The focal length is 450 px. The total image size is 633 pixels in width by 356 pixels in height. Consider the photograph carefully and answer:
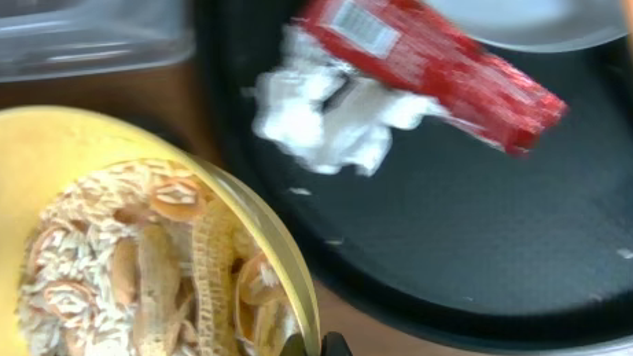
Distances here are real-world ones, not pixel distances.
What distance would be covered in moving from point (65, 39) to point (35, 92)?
0.125 feet

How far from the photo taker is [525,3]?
237mm

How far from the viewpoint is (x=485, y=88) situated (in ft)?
0.73

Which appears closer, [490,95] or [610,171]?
[490,95]

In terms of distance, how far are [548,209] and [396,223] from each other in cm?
8.7

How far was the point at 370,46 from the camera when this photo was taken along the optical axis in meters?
0.22

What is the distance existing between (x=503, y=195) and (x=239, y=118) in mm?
155

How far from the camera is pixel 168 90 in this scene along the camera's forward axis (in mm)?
258

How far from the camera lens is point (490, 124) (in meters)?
0.23

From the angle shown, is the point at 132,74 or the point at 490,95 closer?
the point at 490,95

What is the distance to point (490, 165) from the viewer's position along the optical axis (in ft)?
0.82

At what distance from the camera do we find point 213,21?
0.24m

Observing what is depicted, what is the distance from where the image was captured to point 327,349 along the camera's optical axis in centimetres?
8.1

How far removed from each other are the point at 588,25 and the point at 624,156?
74 mm

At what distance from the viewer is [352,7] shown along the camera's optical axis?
0.699 ft

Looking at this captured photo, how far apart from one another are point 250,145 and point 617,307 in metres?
0.23

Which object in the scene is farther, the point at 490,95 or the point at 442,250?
the point at 442,250

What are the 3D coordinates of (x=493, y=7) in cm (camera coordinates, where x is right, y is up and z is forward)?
(9.3, 8.9, 23.7)

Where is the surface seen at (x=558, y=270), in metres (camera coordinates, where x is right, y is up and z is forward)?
(0.141, -0.054, 0.255)

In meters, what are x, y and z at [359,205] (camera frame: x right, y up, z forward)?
(0.025, -0.016, 0.259)

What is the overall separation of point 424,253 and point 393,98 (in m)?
0.09
